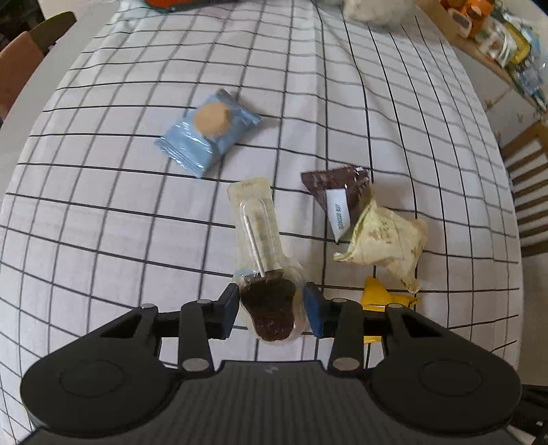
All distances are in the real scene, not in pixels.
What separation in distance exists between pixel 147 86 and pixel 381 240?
0.277 m

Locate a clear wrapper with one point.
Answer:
(269, 308)

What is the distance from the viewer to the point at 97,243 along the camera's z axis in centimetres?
18.1

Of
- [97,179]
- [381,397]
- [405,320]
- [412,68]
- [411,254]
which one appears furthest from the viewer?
[412,68]

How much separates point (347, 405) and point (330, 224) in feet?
0.576

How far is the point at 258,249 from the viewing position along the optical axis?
14.3cm

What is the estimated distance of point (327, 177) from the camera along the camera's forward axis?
19.2 centimetres

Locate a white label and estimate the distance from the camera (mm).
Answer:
(338, 194), 185 mm

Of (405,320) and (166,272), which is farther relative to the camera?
(166,272)

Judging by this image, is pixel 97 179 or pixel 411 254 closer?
pixel 411 254

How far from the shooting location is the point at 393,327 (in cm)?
7.3

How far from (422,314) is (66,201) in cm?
35.4

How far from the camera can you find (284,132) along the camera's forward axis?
231mm

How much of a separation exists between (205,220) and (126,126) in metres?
0.134

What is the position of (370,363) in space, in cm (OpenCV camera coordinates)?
(8.3, 11.2, 18.0)

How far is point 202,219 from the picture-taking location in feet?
0.655

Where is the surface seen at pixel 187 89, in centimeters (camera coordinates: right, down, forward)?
(-8.8, -14.6, 23.2)

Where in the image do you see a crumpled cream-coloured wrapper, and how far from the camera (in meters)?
[383, 239], 0.172 meters

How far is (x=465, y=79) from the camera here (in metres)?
0.335

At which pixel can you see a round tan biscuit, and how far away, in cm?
(209,132), 20.5 cm

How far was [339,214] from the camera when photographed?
189 millimetres

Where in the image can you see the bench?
[102,205]
